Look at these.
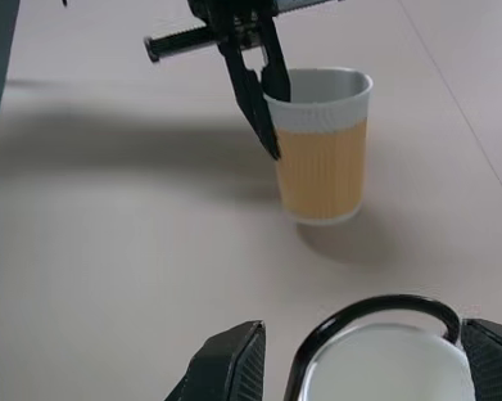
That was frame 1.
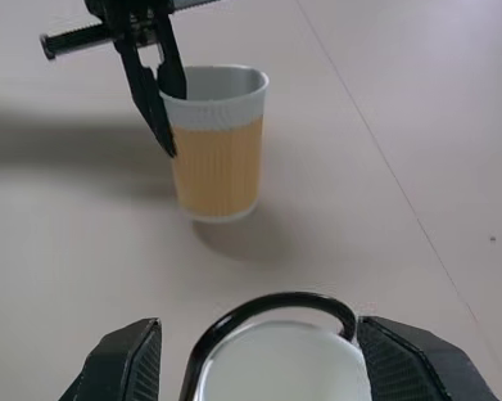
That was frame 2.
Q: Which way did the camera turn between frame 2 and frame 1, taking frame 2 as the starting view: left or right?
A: Left.
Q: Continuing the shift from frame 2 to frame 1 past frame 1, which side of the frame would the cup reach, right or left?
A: Right.
